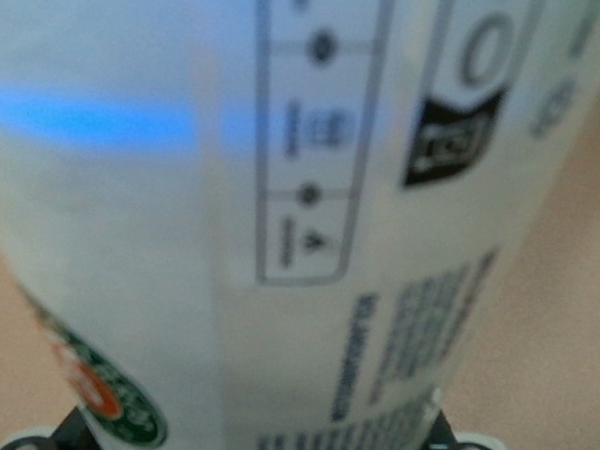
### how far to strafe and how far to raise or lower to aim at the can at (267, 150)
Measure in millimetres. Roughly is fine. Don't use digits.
Right eight millimetres; up seventy-eight millimetres

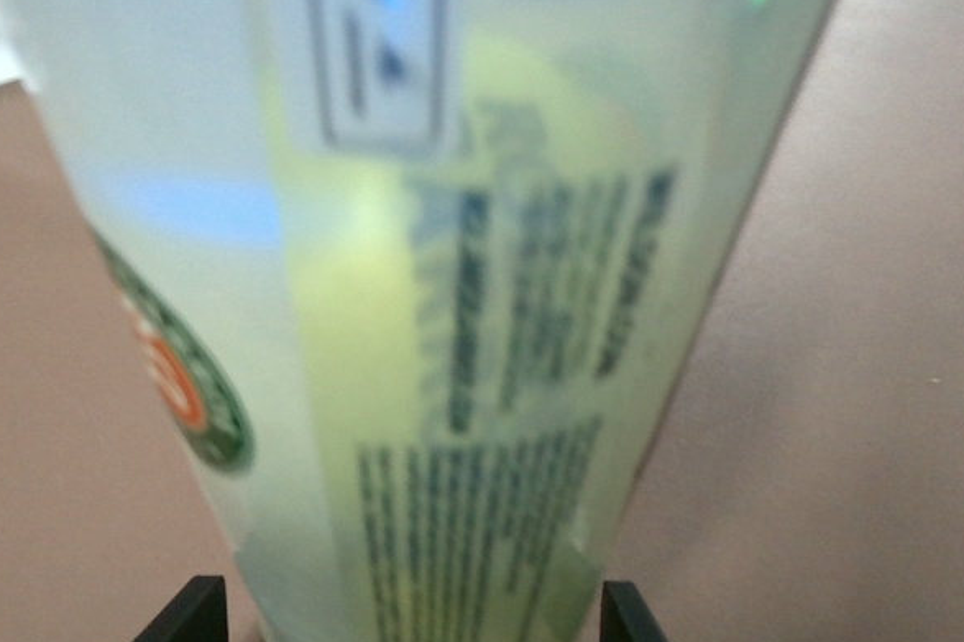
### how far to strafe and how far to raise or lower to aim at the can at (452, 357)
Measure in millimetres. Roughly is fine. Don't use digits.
Right ten millimetres; up seventy-three millimetres

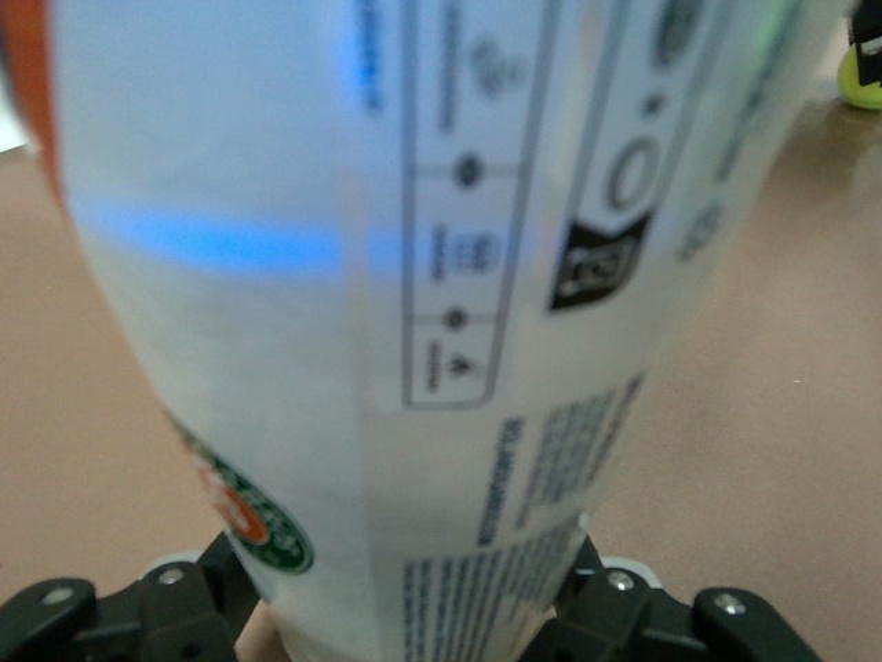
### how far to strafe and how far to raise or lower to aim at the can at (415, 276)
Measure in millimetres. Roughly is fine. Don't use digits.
Right eight millimetres; up seventy-eight millimetres

